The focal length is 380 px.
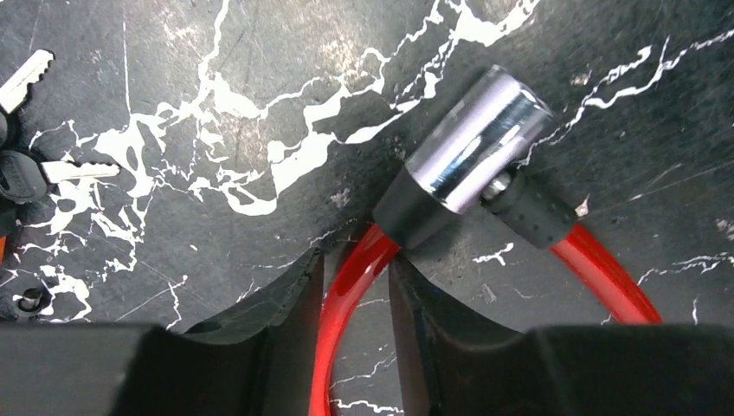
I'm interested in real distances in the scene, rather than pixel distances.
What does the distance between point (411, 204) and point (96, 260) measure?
14.8cm

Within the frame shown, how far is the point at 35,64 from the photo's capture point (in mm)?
134

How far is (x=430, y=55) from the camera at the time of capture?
0.118m

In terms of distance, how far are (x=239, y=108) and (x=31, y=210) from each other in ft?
0.365

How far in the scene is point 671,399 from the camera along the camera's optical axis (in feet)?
0.098

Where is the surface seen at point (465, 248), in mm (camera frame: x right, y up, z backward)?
(41, -14, -145)

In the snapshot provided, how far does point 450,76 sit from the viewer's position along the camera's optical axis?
0.395ft

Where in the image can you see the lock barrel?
(480,147)

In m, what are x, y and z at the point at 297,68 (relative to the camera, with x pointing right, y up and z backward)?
(-0.021, 0.048, -0.125)

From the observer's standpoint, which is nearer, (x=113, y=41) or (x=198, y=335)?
(x=198, y=335)

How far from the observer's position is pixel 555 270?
0.145 m

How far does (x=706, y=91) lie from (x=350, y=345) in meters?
0.159

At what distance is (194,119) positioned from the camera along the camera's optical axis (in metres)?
0.136

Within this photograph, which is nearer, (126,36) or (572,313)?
(126,36)

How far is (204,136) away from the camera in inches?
5.46

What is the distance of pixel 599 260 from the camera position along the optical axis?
12.8 cm

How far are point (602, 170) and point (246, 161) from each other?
12.6cm

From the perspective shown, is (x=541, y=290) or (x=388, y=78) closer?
(x=388, y=78)

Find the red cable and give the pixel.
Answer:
(606,269)
